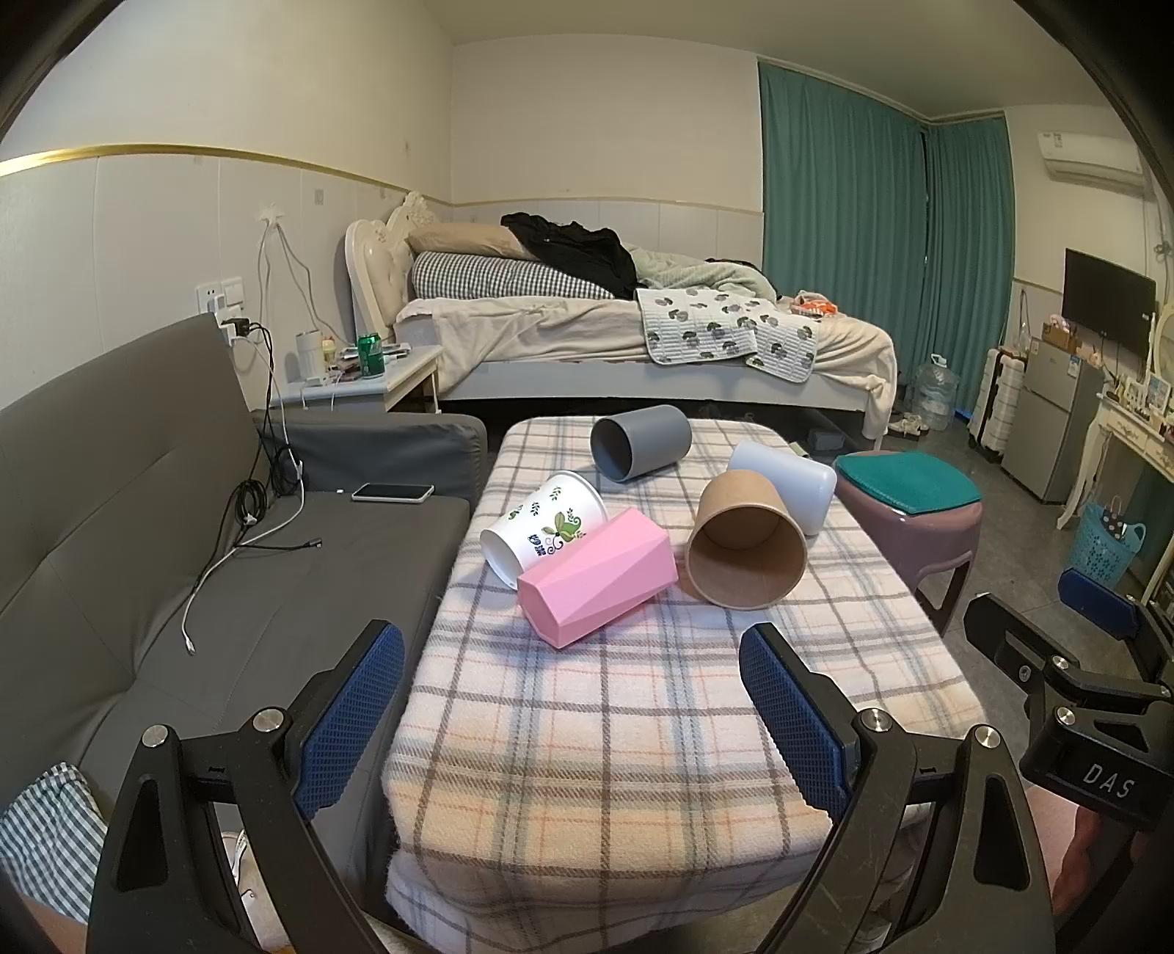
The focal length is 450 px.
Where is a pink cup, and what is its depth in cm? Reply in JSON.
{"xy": [599, 588], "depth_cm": 27.2}
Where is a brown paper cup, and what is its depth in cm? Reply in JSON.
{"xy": [745, 540], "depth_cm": 36.8}
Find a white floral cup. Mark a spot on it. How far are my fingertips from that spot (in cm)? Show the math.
Where the fingertips would meet: pixel (568, 620), depth ≈ 13.1 cm
White floral cup: pixel (540, 529), depth ≈ 31.8 cm
Ahead = object depth - fingertip depth = 31.8 - 13.1 = 18.7 cm
Right of the fingertips ≈ -2.0 cm
Down from the fingertips ≈ -1.6 cm
Distance = √(ahead² + right² + down²) = √(18.7² + (-2.0)² + (-1.6)²) = 18.9 cm
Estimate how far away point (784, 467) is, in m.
0.38
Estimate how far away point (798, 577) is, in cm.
28.8
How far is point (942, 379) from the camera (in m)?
1.98
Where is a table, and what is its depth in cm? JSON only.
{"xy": [661, 734], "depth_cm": 22.6}
